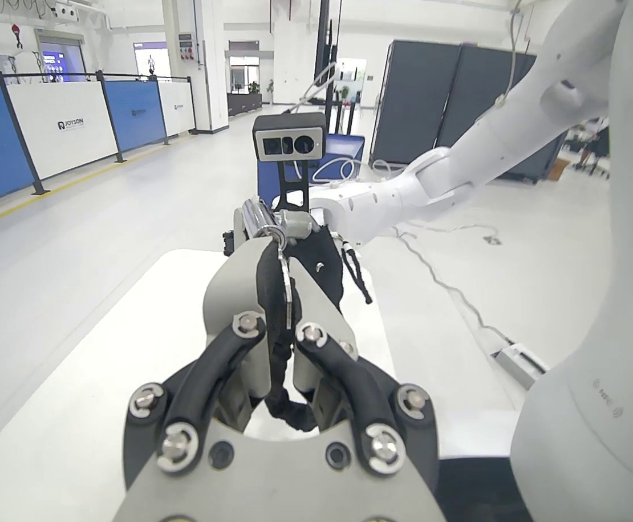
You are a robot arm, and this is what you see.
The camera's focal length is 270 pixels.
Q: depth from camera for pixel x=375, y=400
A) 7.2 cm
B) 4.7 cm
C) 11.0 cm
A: A) 7.2 cm
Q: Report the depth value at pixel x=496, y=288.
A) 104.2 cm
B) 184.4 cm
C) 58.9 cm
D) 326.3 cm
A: B) 184.4 cm
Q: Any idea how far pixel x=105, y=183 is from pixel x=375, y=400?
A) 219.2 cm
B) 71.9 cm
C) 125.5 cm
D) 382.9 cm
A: D) 382.9 cm
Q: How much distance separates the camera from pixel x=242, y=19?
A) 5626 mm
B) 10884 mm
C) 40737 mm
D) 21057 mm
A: A) 5626 mm
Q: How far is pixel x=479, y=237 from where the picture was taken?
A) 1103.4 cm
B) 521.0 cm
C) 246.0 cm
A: C) 246.0 cm
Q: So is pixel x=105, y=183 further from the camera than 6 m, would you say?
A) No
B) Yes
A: A) No
